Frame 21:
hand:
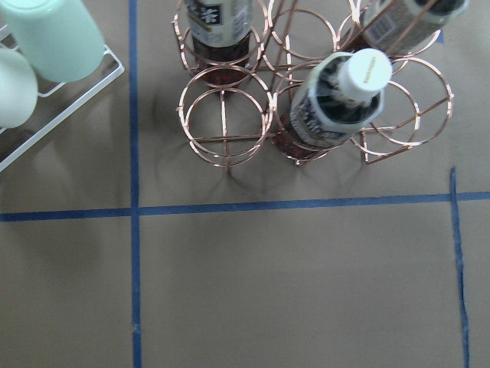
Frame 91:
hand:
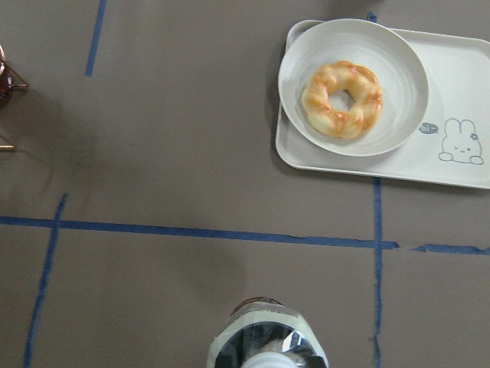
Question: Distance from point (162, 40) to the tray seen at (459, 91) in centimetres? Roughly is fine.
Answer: 43 centimetres

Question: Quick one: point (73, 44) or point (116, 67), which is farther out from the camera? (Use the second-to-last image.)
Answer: Point (116, 67)

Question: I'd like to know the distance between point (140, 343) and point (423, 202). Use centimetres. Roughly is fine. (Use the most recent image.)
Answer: 39 centimetres

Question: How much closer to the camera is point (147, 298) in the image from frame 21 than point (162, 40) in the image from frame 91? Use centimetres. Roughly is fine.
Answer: 9 centimetres

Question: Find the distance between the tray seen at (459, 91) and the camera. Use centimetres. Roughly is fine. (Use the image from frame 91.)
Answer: 50 centimetres

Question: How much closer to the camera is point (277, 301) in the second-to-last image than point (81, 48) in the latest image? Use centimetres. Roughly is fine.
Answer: 7 centimetres

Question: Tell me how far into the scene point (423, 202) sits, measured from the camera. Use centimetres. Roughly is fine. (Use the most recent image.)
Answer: 46 centimetres

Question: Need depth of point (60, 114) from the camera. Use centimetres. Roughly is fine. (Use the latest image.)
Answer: 47 centimetres

